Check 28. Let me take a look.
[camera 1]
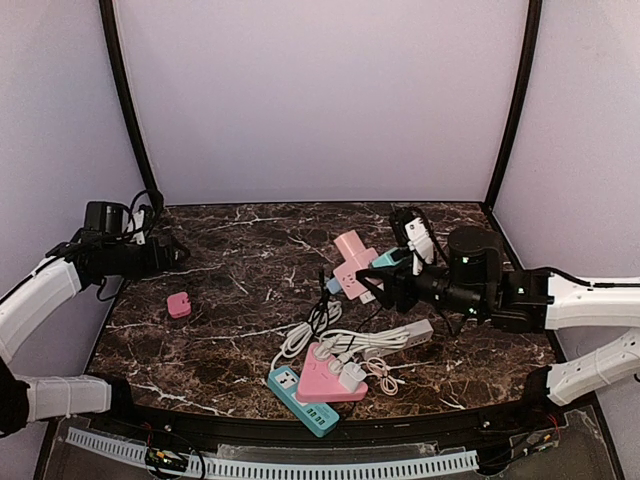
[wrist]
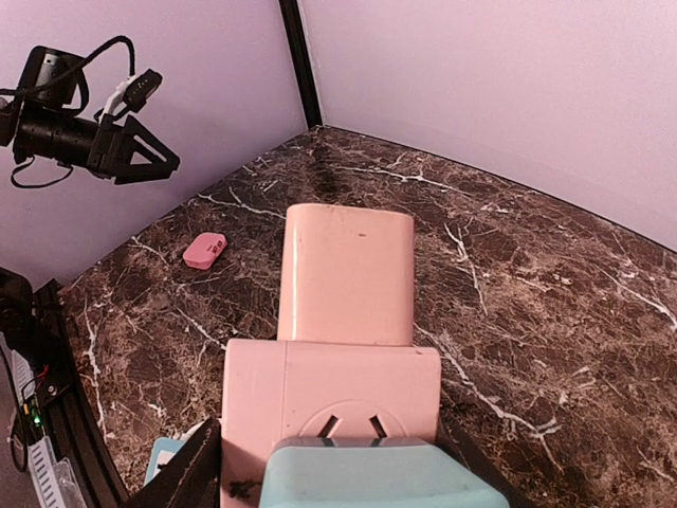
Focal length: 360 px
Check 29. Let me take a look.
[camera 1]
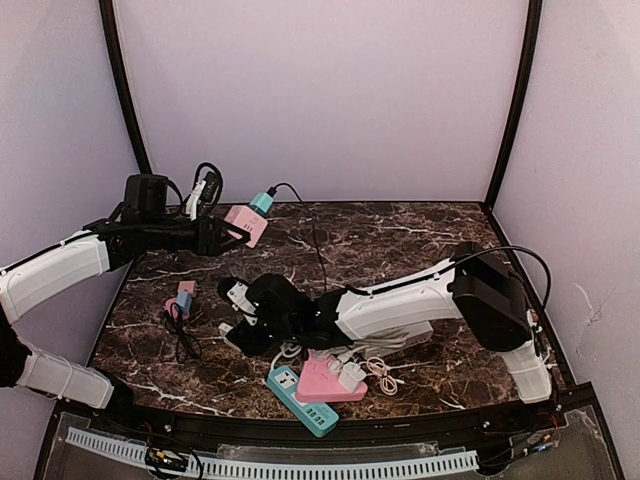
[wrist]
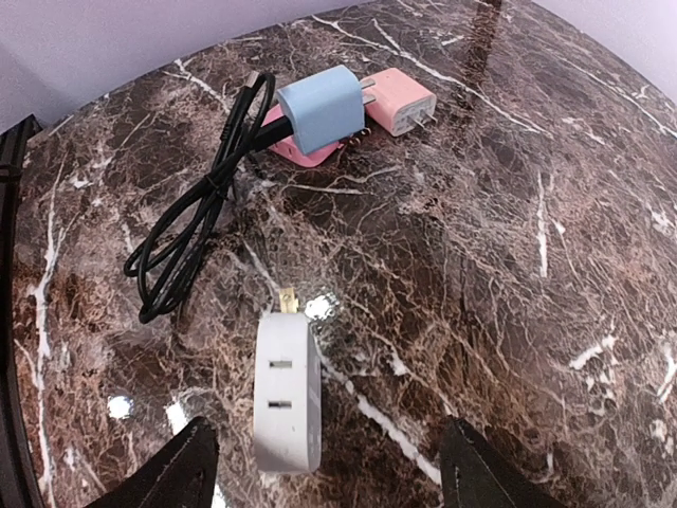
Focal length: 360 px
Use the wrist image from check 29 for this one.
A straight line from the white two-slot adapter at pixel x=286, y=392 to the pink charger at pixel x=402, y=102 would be 0.20 m long.
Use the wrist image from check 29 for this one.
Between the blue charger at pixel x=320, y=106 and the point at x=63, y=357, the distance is 0.21 m.
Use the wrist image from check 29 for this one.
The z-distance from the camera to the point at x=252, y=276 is 0.19 m.
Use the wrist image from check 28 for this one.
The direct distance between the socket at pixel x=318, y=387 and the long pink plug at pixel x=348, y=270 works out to 0.03 m.
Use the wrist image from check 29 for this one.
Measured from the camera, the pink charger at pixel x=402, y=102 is 0.22 m away.
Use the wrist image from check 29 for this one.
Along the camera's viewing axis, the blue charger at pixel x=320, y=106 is 0.18 m out.
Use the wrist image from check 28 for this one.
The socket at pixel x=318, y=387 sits 0.09 m from the camera.
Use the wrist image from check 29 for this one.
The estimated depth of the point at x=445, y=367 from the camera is 0.17 m.
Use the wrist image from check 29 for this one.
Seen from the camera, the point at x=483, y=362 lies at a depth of 0.16 m.
